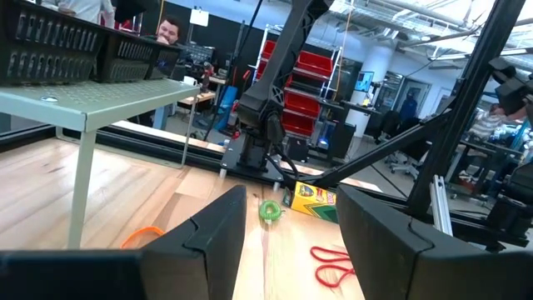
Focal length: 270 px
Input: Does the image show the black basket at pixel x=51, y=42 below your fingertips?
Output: no
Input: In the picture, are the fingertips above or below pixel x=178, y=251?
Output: above
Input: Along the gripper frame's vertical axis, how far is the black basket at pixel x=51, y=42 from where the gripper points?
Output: 2.5 in up
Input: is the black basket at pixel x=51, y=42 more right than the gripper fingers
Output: no
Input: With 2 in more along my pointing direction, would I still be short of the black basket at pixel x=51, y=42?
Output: yes
